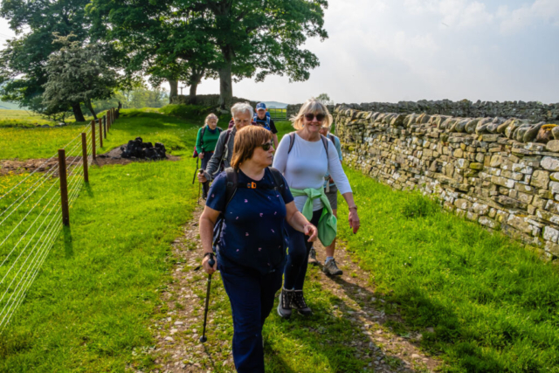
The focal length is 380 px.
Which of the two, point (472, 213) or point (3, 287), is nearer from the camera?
point (3, 287)

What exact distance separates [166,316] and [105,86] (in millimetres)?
35109

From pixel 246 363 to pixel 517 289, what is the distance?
3.70 metres

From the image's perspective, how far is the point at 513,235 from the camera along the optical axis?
5.91 metres

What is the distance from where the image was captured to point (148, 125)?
96.1ft

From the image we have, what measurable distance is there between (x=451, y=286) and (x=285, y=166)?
2.75 meters

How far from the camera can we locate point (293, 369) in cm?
359

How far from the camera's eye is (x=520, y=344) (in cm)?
370

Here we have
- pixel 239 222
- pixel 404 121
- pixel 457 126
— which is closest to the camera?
pixel 239 222

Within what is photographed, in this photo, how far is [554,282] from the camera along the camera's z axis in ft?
15.1

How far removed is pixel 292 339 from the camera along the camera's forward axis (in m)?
4.06

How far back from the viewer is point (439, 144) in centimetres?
816

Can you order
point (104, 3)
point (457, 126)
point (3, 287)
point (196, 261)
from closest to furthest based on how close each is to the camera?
point (3, 287)
point (196, 261)
point (457, 126)
point (104, 3)

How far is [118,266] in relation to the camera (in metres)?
5.77

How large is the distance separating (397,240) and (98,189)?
8.43 m

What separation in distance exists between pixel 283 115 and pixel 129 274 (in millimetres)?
36250

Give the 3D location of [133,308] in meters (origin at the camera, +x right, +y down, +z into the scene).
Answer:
(-1.82, 1.52, 4.66)

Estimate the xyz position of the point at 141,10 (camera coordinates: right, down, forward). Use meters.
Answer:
(-11.62, -14.81, 31.48)

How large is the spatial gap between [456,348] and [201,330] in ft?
8.91

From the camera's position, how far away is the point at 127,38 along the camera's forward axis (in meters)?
32.2

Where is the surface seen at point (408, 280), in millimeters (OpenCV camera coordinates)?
(1775, 1300, 5168)

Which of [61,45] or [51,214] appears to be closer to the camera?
[51,214]

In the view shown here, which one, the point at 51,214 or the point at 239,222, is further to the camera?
the point at 51,214
